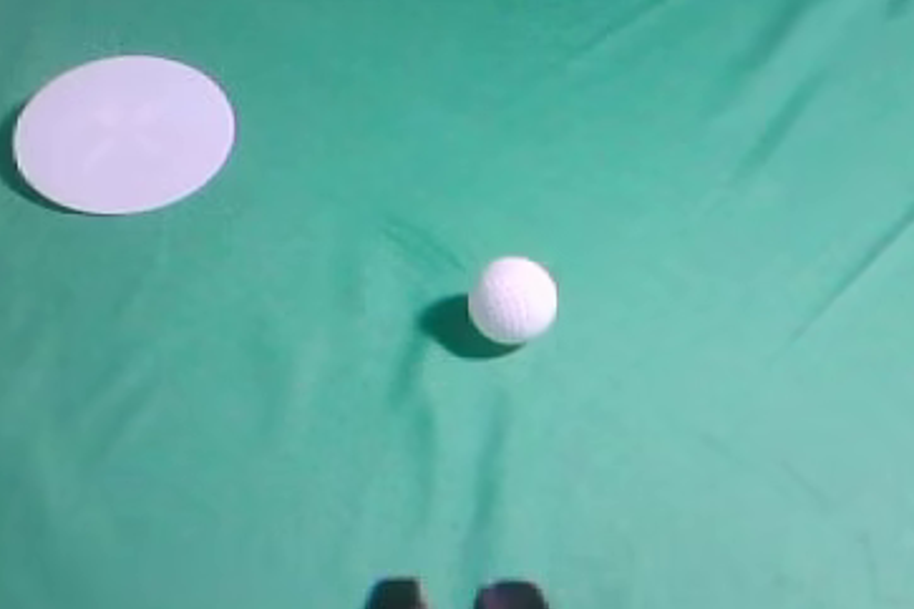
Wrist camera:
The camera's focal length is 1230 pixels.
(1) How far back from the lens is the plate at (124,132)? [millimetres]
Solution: about 688 millimetres
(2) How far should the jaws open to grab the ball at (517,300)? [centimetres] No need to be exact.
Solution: about 4 centimetres
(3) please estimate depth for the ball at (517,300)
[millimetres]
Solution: about 544 millimetres
